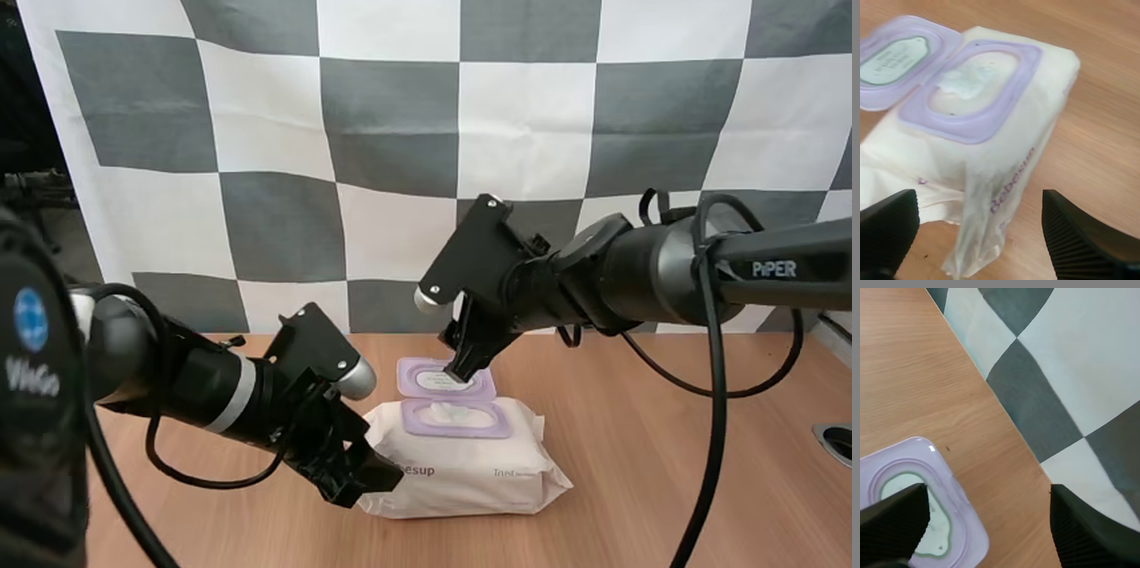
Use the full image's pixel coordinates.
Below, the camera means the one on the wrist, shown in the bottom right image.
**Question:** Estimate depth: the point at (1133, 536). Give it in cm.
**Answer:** About 6.3 centimeters

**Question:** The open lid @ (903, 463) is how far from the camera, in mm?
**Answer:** About 176 millimeters

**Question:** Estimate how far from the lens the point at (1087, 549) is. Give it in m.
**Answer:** About 0.069 meters

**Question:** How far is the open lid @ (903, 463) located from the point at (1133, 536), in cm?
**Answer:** About 16.0 centimeters

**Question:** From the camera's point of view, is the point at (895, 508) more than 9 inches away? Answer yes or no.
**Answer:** No

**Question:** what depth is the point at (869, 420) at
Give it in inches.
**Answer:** About 10.0 inches

